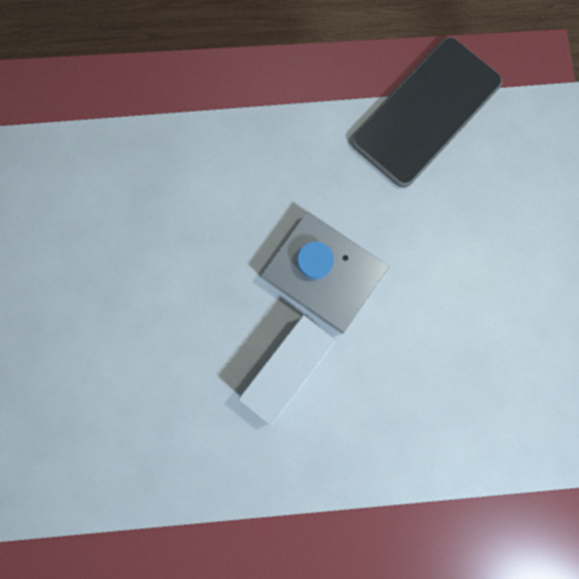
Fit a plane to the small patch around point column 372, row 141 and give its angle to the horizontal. 0°
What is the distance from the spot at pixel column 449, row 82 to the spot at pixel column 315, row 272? 0.217m
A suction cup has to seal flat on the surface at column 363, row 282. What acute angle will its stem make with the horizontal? 90°
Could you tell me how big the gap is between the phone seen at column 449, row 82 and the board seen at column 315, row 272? 0.069m
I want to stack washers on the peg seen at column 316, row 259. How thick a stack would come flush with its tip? 0.012m
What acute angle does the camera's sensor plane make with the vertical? 82°
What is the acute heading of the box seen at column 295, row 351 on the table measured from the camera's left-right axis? 52°
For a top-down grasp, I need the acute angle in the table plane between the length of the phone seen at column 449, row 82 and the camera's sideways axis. 47°
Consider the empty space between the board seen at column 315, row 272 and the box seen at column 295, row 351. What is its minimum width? 0.008m
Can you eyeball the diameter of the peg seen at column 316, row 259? 0.029m
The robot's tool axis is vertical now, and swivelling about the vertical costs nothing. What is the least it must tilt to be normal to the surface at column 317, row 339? 0°
